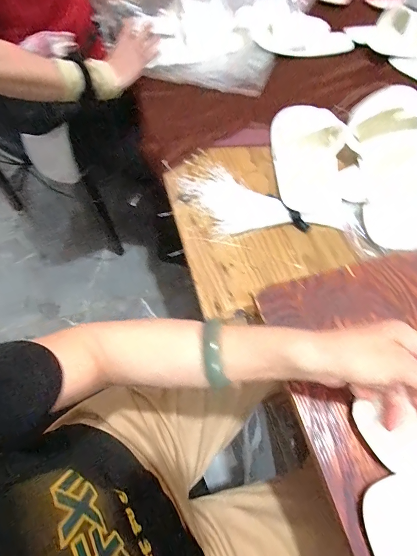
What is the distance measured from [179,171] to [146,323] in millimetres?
324

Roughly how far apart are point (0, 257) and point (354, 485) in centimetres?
131.0

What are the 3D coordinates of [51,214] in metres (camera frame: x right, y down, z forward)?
(-0.622, -0.253, 1.229)

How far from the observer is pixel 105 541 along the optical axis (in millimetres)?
229

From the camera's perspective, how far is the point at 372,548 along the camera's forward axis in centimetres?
25.0

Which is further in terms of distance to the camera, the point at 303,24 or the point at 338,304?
the point at 303,24

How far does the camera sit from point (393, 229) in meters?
0.468

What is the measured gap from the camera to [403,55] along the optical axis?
704mm

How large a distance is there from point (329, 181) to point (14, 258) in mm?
1145

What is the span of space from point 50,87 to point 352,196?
1.818 ft

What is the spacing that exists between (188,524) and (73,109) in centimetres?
76.5

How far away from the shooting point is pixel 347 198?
19.28 inches

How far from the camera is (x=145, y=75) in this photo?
67.0 cm

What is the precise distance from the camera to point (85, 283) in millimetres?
1180

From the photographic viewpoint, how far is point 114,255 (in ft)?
3.886

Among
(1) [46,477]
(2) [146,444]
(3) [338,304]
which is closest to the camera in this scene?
(1) [46,477]

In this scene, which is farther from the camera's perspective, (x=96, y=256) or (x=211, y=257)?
(x=96, y=256)

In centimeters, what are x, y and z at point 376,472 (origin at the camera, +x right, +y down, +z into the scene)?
(15.1, 17.4, 27.8)

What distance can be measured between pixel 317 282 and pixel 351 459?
0.186m

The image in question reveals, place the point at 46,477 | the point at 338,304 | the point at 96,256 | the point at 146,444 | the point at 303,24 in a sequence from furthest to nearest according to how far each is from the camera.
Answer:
the point at 96,256
the point at 303,24
the point at 146,444
the point at 338,304
the point at 46,477

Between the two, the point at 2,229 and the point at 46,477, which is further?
the point at 2,229

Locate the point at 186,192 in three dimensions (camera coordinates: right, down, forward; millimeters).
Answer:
(-36, -140, 509)

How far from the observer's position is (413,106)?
53.6 cm
